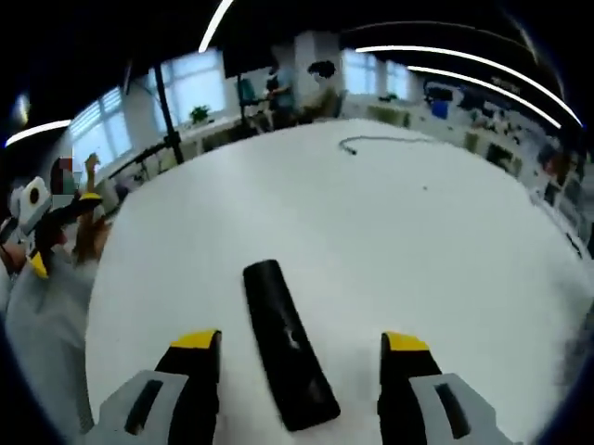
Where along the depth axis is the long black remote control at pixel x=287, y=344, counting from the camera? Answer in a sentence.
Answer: The distance from the camera to the long black remote control at pixel x=287, y=344 is 12.0 centimetres.
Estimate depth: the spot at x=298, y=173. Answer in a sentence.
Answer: The camera sees the spot at x=298, y=173 at a depth of 36.6 centimetres.
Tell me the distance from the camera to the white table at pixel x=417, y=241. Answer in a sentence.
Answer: The estimated depth of the white table at pixel x=417, y=241 from the camera is 20.0 centimetres.
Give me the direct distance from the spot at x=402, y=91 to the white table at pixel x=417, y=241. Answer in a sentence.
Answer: A string stretched from the spot at x=402, y=91 to the white table at pixel x=417, y=241 would measure 519.5 centimetres.
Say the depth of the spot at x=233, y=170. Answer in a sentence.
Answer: The range from the camera to the spot at x=233, y=170 is 43.7 centimetres.
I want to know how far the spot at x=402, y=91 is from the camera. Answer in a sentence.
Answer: The distance between the lens and the spot at x=402, y=91 is 320.3 centimetres.
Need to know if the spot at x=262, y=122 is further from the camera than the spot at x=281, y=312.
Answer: Yep
